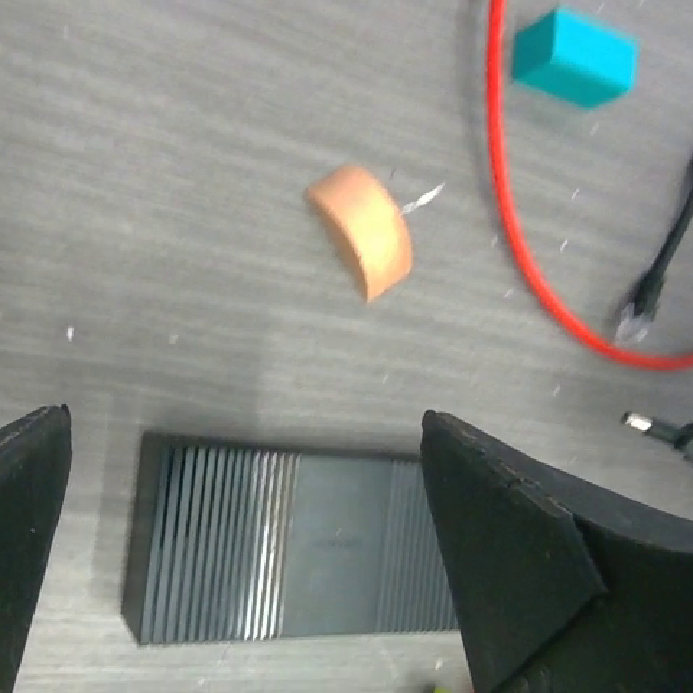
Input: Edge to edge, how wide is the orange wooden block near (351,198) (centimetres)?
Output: 2.9
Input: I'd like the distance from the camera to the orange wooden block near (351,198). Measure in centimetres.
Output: 24.5
